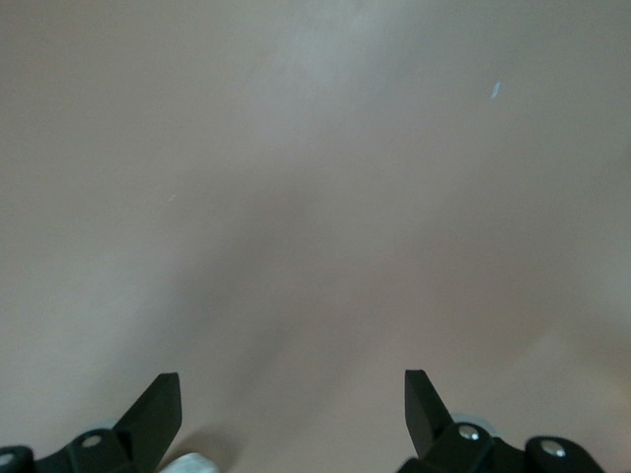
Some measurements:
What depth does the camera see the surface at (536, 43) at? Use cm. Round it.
Its depth is about 40 centimetres.
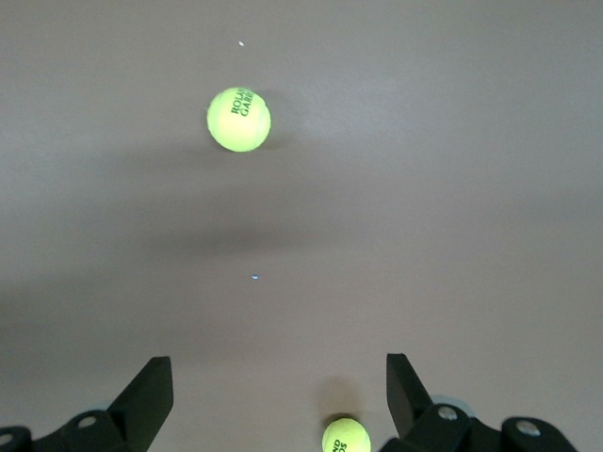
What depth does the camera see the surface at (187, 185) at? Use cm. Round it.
Its depth is about 45 centimetres.
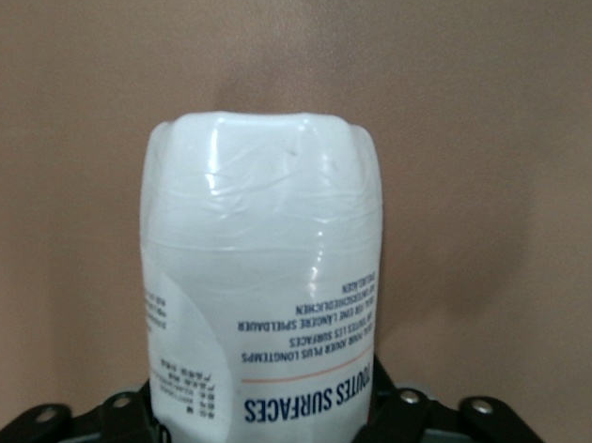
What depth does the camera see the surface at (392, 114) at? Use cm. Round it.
Its depth is about 15 centimetres.
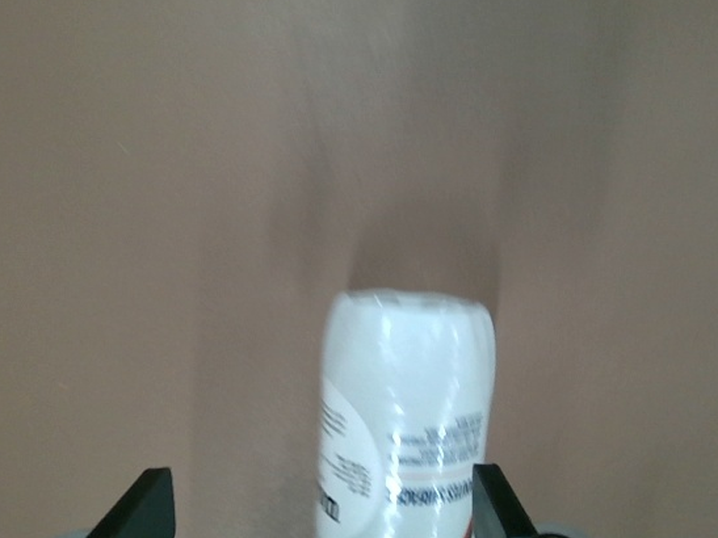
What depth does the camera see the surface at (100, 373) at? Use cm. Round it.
Its depth is about 28 centimetres.
